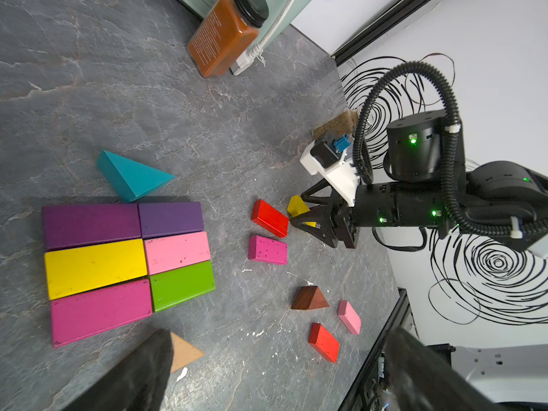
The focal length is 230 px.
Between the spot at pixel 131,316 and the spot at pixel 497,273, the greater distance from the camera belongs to the spot at pixel 497,273.
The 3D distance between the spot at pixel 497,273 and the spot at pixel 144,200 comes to 79.4 cm.
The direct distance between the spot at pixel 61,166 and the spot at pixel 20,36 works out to 10.0 cm.
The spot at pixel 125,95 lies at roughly 23.3 cm from the camera.
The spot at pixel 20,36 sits 18.5 cm from the camera.
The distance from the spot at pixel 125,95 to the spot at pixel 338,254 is 41.4 cm.
